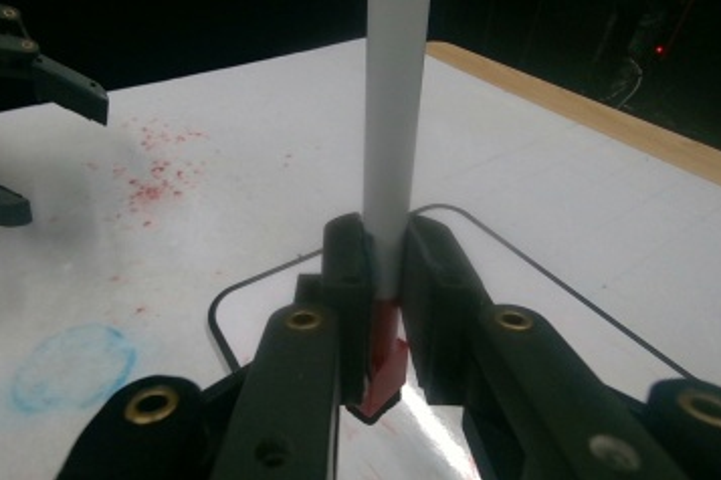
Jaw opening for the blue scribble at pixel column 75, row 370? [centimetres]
4.9

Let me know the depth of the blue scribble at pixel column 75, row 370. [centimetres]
18.7

